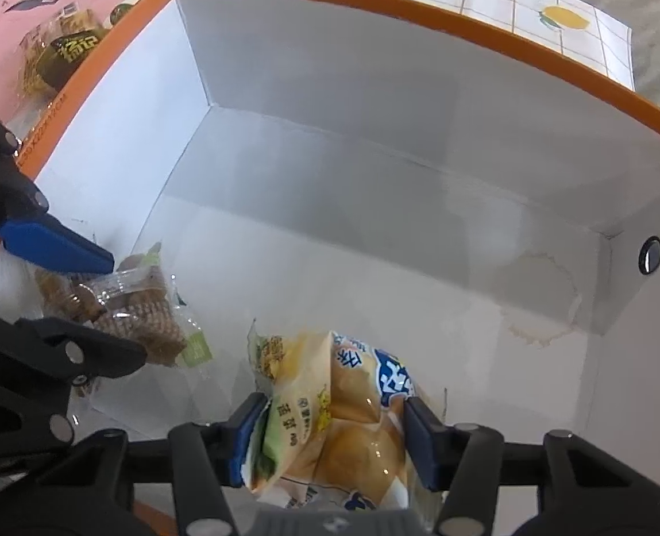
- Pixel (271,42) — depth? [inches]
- Estimated at 8.0 inches.
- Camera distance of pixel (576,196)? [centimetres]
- It's about 22.7 centimetres away.
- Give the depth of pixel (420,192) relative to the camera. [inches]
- Approximately 10.0 inches.
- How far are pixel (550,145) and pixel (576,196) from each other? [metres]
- About 0.046 metres, straight-line.
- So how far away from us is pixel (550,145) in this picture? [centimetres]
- Its depth is about 20.1 centimetres.
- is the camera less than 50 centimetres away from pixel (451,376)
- Yes.
